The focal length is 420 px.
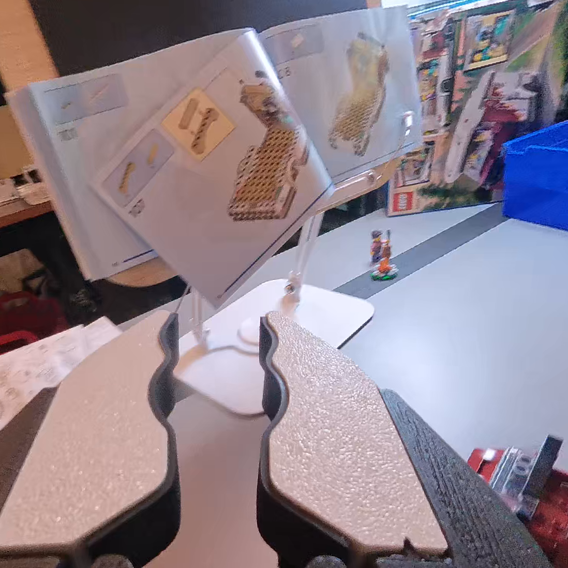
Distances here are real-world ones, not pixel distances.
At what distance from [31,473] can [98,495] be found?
1.4 cm

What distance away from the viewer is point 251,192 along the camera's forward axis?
31.0 cm

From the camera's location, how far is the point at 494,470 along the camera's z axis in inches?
10.59

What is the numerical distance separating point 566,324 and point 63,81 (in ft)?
1.594

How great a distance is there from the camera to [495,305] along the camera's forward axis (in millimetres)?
498

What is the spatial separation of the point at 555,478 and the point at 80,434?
304 millimetres

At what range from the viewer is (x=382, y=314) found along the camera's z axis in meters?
0.505

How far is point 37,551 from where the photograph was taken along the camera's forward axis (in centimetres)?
5.2

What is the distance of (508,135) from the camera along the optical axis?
708 millimetres

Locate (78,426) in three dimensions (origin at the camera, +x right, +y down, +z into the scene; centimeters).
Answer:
(-4.1, 2.8, 7.4)

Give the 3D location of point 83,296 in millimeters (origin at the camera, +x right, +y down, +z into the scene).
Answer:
(-1051, 72, 2041)

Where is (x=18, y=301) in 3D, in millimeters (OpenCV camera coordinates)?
(-1159, 79, 1659)

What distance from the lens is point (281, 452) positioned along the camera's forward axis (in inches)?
2.96

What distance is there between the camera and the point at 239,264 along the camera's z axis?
0.312 m

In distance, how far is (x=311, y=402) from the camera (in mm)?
89
